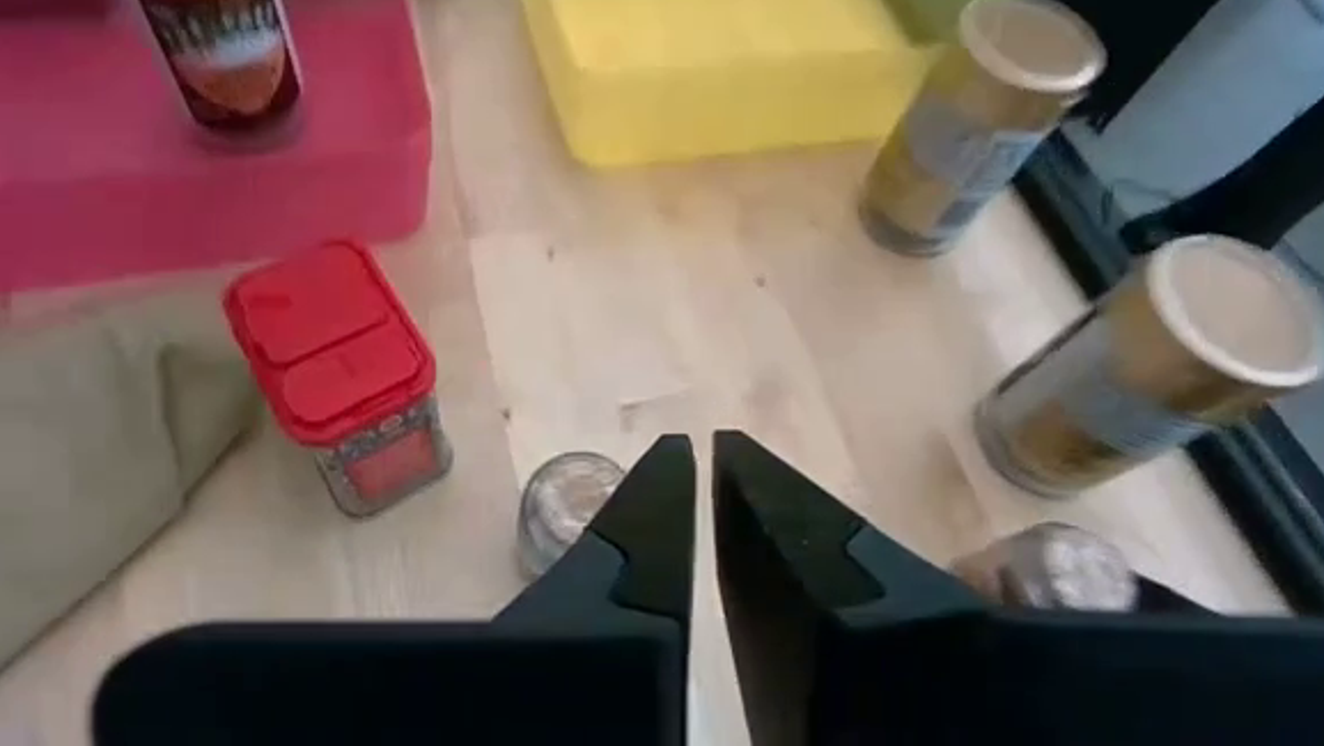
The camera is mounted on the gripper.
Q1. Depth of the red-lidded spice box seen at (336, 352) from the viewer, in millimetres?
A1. 223mm

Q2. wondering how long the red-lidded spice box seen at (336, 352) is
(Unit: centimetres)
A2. 9.3cm

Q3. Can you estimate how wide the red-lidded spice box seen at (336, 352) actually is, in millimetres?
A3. 47mm

